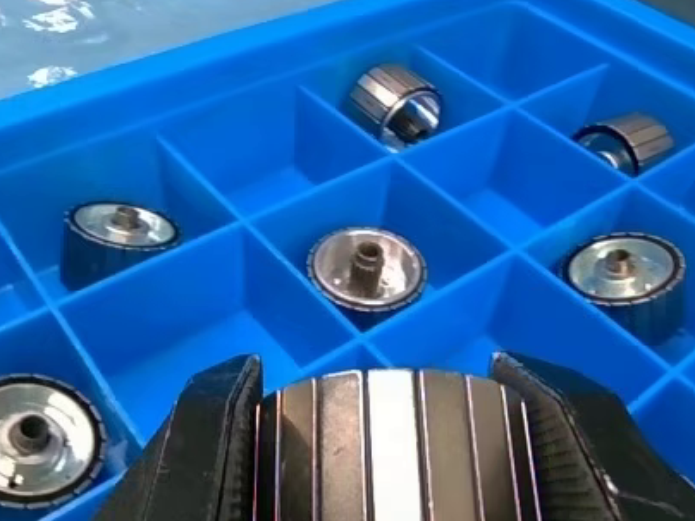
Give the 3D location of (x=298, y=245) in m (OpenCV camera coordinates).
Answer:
(-0.014, -0.004, 0.200)

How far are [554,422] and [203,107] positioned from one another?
0.167 metres

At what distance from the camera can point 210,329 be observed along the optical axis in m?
0.192

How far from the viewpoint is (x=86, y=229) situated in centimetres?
18.4

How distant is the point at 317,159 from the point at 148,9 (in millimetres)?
177

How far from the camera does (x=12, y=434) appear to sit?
0.458 ft

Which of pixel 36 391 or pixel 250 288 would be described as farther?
pixel 250 288

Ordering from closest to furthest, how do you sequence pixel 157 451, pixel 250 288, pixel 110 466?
pixel 157 451 < pixel 110 466 < pixel 250 288

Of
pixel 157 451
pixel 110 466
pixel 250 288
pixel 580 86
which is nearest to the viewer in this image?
pixel 157 451

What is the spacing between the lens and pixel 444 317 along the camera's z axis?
180 millimetres

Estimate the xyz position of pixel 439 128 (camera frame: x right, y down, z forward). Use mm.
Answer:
(33, -48, 256)

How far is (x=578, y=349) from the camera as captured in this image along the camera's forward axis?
0.586ft

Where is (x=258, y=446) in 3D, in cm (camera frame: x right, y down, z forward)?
(-1.1, 2.3, 8.1)

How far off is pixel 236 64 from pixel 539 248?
108 millimetres

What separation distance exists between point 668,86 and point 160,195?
180 mm

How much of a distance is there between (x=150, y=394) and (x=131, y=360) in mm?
11

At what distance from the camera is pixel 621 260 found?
19.9 centimetres

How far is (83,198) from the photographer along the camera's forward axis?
0.199 meters

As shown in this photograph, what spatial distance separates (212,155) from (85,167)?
4.4 centimetres

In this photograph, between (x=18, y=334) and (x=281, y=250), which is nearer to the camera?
(x=18, y=334)

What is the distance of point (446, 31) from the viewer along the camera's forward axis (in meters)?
0.270

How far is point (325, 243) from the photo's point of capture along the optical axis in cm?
19.7

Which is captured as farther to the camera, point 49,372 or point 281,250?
point 281,250
